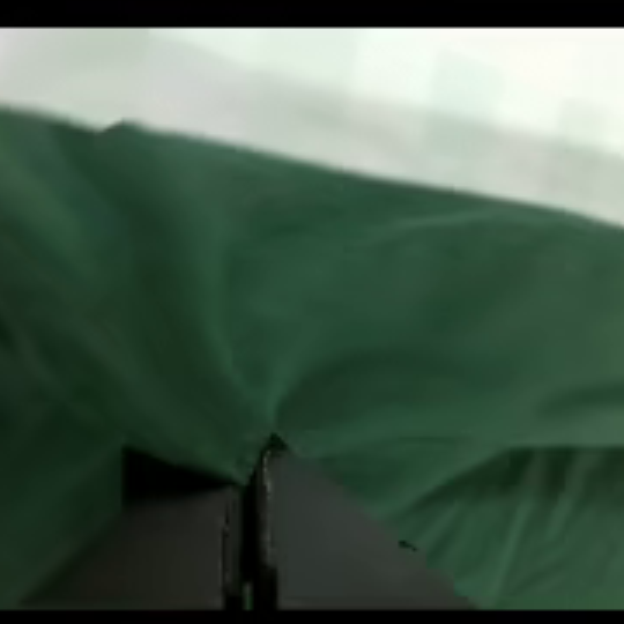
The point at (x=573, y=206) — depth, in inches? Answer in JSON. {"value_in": 15.4}
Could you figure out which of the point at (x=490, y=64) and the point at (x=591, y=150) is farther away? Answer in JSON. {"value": "point at (x=591, y=150)"}
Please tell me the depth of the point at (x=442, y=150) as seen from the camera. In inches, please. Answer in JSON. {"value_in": 13.1}
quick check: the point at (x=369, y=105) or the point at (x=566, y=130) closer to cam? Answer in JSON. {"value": "point at (x=369, y=105)"}
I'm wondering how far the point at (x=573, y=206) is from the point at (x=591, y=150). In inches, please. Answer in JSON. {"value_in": 1.0}
